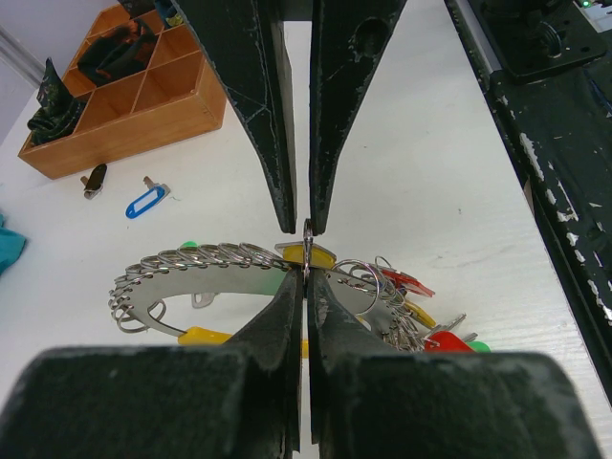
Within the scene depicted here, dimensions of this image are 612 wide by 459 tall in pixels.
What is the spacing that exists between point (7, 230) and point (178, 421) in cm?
53.5

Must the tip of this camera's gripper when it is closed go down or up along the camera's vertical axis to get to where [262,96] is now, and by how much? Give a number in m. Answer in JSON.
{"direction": "up", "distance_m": 0.054}

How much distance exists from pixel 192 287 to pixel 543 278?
20.5 cm

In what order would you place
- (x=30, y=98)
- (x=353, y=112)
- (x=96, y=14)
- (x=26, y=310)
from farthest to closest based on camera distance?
(x=30, y=98), (x=96, y=14), (x=26, y=310), (x=353, y=112)

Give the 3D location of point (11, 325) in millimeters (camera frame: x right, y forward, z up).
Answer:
(-298, 366, -96)

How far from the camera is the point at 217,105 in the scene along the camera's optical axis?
0.421m

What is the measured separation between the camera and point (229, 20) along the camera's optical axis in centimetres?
8.2

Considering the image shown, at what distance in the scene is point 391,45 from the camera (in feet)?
1.304

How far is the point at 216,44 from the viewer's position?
0.282ft

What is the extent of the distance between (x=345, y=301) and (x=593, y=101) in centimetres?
26.2

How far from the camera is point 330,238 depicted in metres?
0.294

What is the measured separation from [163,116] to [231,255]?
1.057 feet

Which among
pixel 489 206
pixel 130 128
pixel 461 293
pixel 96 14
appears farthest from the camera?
pixel 96 14

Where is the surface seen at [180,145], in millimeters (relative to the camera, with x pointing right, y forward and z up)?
(-153, 432, 96)

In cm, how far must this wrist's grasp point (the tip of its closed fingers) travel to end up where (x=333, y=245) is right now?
14.3

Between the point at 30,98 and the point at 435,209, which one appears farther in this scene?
the point at 30,98

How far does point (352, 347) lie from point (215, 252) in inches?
3.15

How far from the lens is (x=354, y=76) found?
0.301 ft

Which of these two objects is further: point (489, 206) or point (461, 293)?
point (489, 206)

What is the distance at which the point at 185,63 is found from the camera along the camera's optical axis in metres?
0.447

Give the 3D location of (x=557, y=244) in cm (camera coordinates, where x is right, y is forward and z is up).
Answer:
(15.6, 23.6, -1.0)

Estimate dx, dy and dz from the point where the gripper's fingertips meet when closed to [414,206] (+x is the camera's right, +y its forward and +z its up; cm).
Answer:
(8.1, 13.5, 3.6)

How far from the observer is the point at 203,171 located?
0.392 m

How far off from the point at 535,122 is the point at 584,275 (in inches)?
5.02

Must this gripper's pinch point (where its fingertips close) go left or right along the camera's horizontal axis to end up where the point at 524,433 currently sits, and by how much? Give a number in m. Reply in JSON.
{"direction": "right", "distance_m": 0.019}

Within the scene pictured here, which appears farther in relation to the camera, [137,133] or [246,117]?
[137,133]

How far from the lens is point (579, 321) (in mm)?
209
